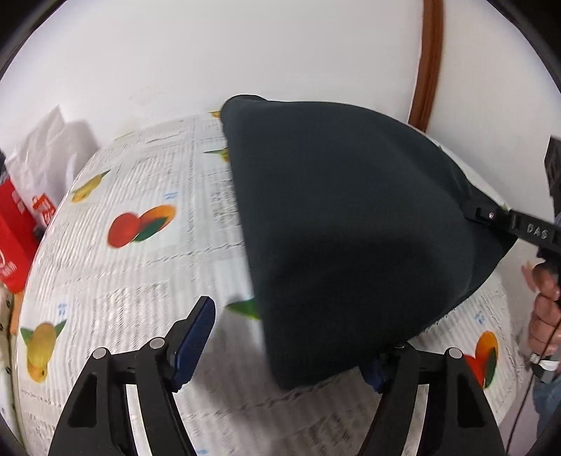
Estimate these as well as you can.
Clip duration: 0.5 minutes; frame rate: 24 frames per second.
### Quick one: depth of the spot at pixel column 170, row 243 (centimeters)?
16.4cm

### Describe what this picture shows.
A dark piece of fabric is held partly up over a table with a fruit-patterned cover, with black gripper fingers in the foreground and another gripper and a person's hand at the right.

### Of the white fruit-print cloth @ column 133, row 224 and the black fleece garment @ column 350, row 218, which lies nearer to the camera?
the black fleece garment

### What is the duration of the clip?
The clip's duration is 0.5 minutes.

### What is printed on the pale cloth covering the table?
It has colorful fruit with green leaves, along with rows of small, faint marks.

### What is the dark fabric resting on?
The dark fabric is resting on the table with the fruit-patterned cover.

